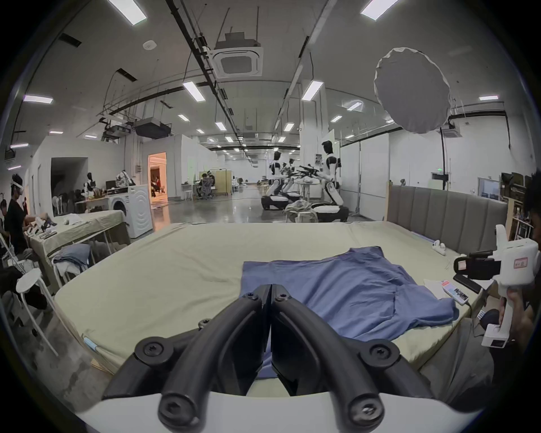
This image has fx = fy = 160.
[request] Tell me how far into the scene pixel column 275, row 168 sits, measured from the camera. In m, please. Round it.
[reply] 4.0 m.
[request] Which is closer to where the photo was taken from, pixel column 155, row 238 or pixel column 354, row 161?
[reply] Pixel column 155, row 238.
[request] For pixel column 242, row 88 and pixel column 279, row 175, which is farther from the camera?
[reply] Pixel column 242, row 88.
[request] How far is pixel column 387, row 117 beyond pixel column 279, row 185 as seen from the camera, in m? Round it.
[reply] 2.0 m.
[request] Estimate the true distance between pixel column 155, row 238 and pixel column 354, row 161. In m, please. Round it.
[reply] 4.2 m.
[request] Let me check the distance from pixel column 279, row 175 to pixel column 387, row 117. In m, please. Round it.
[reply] 8.2 m.
